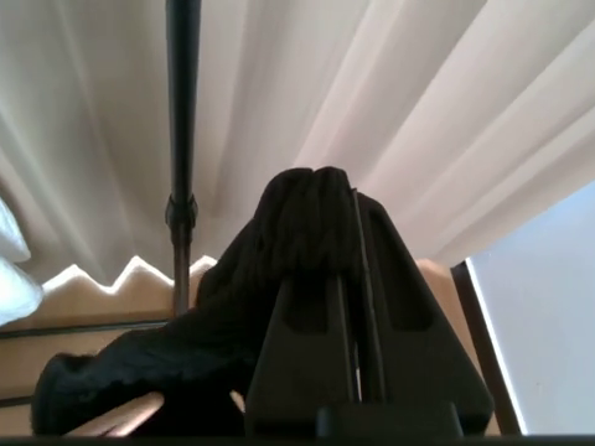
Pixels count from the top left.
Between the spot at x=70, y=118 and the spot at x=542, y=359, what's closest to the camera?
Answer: The spot at x=70, y=118.
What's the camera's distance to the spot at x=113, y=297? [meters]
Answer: ~1.182 metres.
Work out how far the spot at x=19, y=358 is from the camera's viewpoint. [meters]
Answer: ~1.047 metres.
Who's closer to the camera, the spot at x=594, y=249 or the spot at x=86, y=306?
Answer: The spot at x=594, y=249.
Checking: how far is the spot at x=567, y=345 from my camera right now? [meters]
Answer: ~1.053 metres.
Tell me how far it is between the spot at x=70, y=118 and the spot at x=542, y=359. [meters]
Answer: ~1.285 metres.
